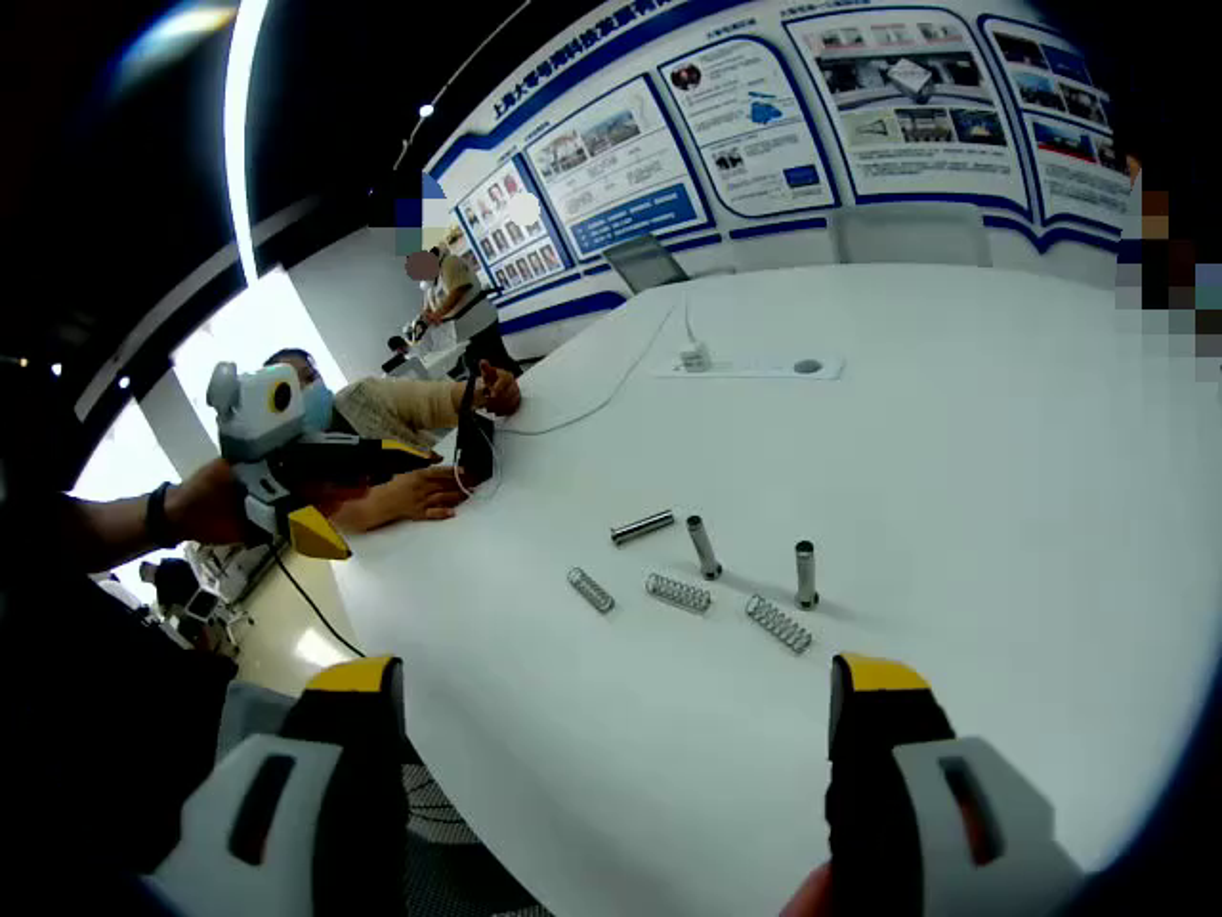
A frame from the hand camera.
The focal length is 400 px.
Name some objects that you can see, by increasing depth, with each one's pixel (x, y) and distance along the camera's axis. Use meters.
- metal pin: [806, 595], 0.229 m
- metal spring: [764, 612], 0.242 m
- metal spring: [680, 595], 0.283 m
- metal pin: [711, 568], 0.284 m
- metal spring: [579, 579], 0.334 m
- metal pin: [621, 535], 0.355 m
- white power plug: [695, 358], 0.551 m

